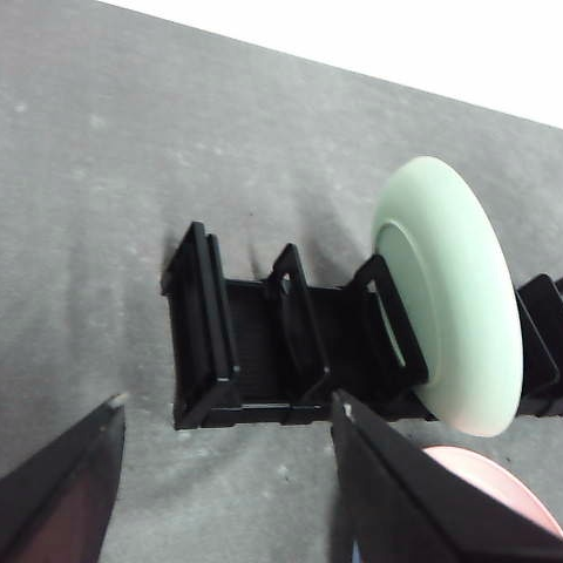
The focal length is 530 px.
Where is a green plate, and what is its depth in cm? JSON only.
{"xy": [449, 293], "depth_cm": 30.6}
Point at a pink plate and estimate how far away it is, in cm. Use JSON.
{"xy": [486, 474], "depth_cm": 41.0}
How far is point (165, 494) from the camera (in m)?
0.34
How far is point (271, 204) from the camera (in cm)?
52.7
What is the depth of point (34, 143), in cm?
45.4
